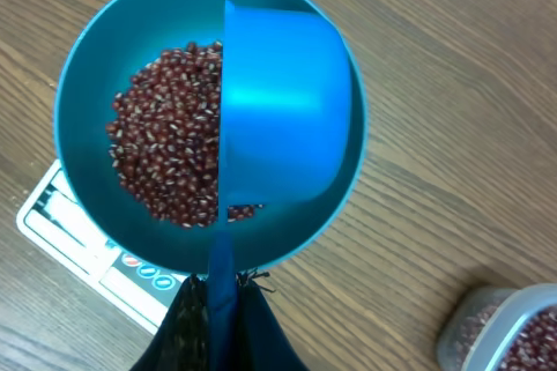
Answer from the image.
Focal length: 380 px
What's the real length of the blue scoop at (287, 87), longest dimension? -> 2.9 inches or so.
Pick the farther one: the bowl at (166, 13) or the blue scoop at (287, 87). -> Probably the bowl.
